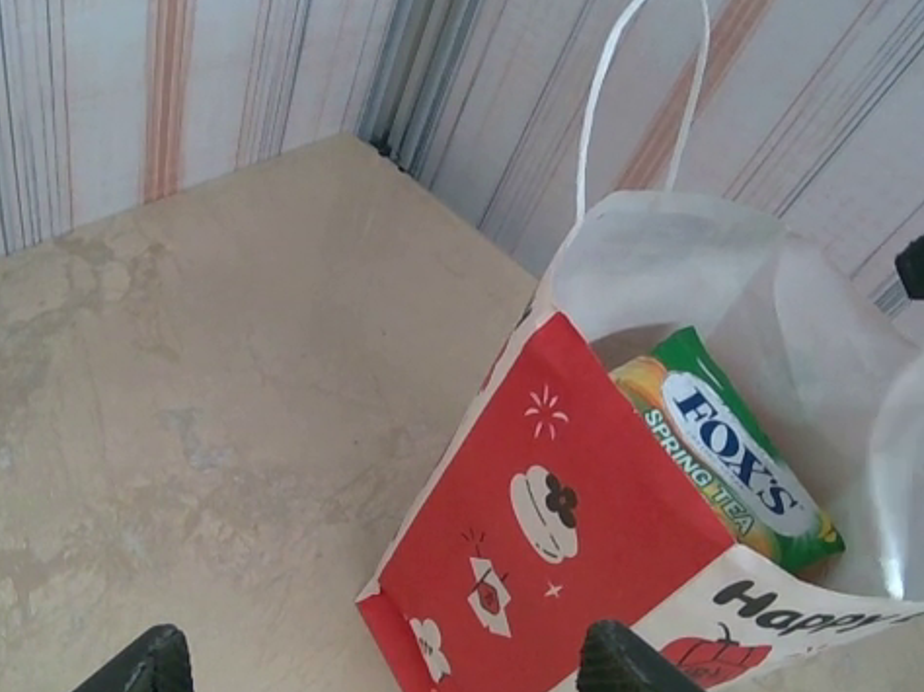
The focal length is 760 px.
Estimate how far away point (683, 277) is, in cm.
40.2
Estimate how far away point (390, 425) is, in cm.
56.9
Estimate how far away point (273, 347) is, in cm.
58.6
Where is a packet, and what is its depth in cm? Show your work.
Position in the image: (679, 390)
Edges: (651, 353), (806, 568)
Span in the image = sqrt((806 - 651)**2 + (568 - 353)**2) = 265 px
Real span ~ 12.6 cm
Distance from the camera = focal length * real span / span in the image = 760 * 12.6 / 265 = 36.1 cm
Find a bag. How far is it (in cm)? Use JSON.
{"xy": [552, 523], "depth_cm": 30.4}
